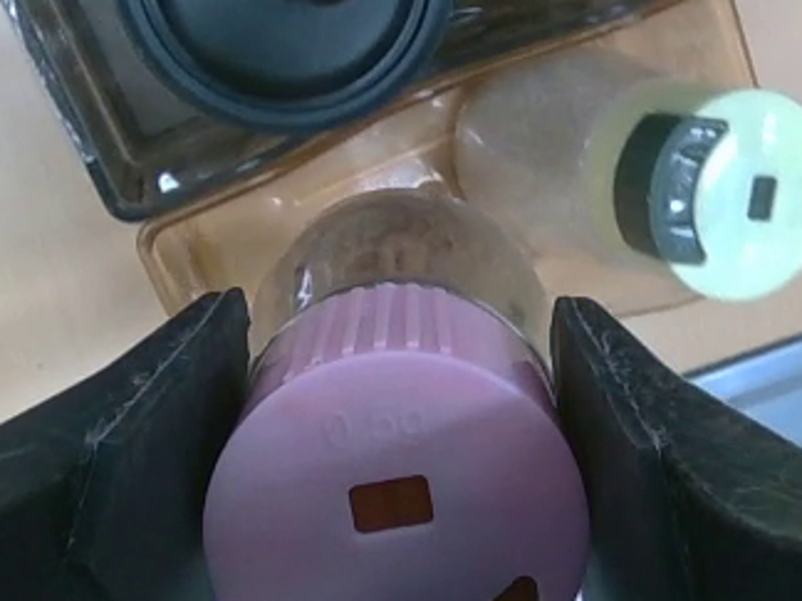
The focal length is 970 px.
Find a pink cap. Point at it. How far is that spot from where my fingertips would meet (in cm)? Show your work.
Where the fingertips would meet: pixel (401, 317), depth ≈ 14.9 cm
Pink cap: pixel (397, 513), depth ≈ 11.0 cm
Forward = object depth - fingertip depth = 11.0 - 14.9 = -3.9 cm
Right of the fingertips ≈ 0.1 cm
Down from the fingertips ≈ 1.8 cm
Straight-line distance = sqrt(forward^2 + right^2 + down^2) = sqrt((-3.9)^2 + 0.1^2 + 1.8^2) = 4.3 cm
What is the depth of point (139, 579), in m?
0.10
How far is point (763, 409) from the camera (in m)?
0.35
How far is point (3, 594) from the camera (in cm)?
6.9
